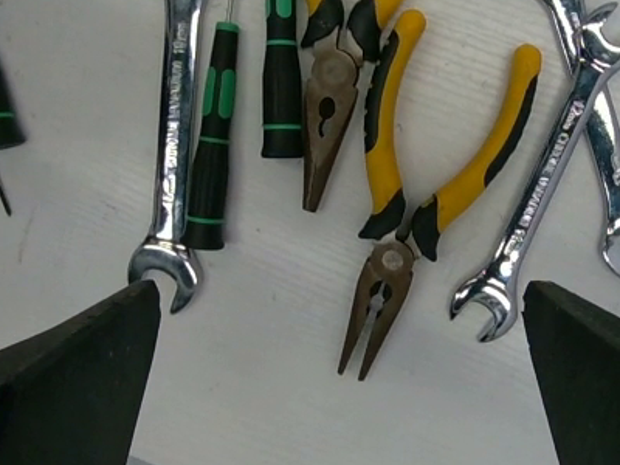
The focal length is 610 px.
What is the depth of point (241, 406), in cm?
29.2
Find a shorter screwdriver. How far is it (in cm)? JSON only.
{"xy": [211, 160], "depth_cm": 26.3}
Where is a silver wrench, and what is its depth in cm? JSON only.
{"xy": [495, 289], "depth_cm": 26.7}
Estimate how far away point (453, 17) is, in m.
0.255
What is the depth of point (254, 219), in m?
0.277
